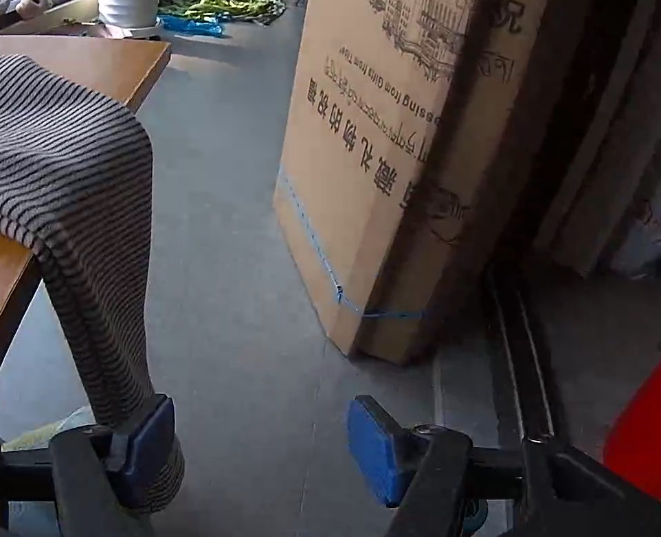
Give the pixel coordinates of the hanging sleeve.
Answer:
(111, 299)

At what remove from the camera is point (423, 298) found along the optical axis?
0.754 metres

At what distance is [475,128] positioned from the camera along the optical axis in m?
0.588

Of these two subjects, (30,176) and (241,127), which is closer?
(30,176)

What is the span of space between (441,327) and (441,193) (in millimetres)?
287

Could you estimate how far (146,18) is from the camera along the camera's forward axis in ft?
5.769

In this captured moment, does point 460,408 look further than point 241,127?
No

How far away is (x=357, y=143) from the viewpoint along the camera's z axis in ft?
2.383

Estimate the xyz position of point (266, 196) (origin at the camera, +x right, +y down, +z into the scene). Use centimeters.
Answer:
(-14.4, -16.3, 115.1)

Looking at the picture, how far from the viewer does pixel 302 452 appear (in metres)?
0.681

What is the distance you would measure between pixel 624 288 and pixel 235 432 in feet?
3.522

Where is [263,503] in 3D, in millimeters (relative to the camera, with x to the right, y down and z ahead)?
(-80, 301, 607)

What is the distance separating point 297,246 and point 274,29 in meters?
1.866

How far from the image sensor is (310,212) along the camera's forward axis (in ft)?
2.977

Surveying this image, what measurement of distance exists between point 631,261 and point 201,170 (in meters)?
1.146

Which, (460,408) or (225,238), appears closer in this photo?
(460,408)

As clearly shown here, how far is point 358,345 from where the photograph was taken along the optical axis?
821 mm

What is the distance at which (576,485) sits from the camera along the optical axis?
0.254ft
